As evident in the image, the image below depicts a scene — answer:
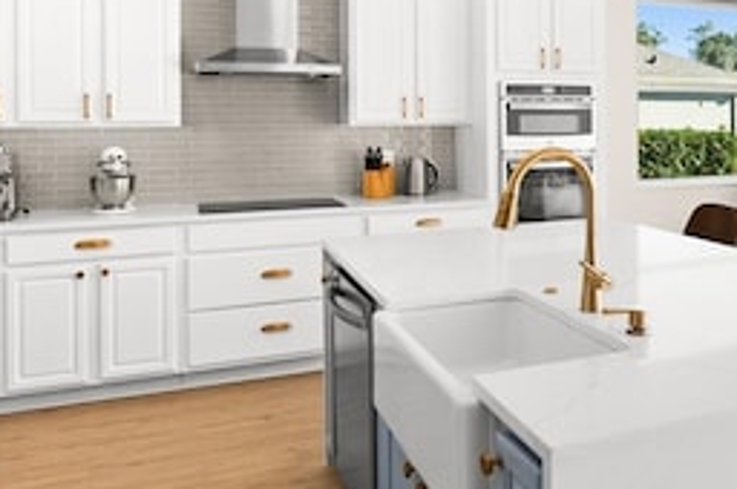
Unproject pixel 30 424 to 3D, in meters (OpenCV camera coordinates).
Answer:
(-1.42, 0.75, 4.28)

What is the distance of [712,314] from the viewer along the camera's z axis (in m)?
1.75

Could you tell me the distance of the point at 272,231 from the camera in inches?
175

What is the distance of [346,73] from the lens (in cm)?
477

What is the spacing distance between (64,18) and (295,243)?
1.57 m

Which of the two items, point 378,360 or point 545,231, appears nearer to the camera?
point 378,360

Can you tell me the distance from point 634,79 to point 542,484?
4.81 m

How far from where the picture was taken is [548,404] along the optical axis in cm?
132

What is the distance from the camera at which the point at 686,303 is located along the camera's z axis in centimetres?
187

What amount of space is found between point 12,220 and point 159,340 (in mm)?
879

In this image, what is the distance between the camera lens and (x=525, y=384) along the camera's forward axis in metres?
1.42

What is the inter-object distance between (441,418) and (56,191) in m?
3.77

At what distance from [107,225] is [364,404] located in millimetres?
2129

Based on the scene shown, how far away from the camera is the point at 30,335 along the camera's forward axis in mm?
4280

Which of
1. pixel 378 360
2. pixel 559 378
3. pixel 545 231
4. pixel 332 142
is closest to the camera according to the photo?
pixel 559 378

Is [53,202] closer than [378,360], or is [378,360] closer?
[378,360]

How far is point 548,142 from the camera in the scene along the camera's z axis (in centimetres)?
468

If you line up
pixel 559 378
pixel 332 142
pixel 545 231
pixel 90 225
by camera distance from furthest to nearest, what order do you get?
pixel 332 142 → pixel 90 225 → pixel 545 231 → pixel 559 378

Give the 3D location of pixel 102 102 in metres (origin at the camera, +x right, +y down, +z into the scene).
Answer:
(-1.27, -0.75, 4.44)

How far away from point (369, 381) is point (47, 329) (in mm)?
2293

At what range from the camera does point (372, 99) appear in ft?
15.5

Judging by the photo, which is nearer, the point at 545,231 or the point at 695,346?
the point at 695,346

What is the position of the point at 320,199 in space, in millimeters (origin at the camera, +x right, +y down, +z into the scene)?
(-230, -275, 4859)
